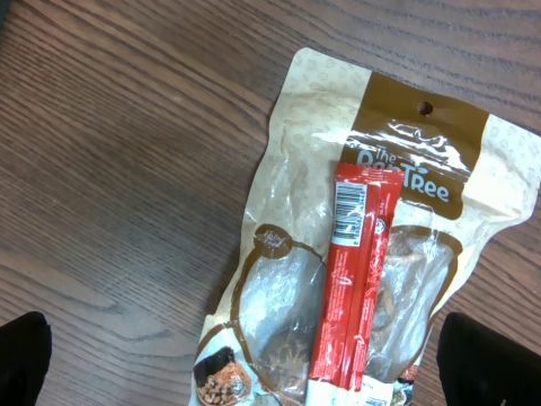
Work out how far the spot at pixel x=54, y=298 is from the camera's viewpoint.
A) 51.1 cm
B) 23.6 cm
B) 23.6 cm
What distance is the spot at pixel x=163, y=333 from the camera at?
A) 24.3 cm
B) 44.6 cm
A) 24.3 cm
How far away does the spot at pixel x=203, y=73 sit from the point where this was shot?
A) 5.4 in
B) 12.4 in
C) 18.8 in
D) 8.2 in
D) 8.2 in
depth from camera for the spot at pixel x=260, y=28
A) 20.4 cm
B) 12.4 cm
A) 20.4 cm
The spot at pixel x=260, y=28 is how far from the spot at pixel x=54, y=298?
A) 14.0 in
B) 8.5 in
B) 8.5 in
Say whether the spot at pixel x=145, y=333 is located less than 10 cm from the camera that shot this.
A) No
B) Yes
A) No
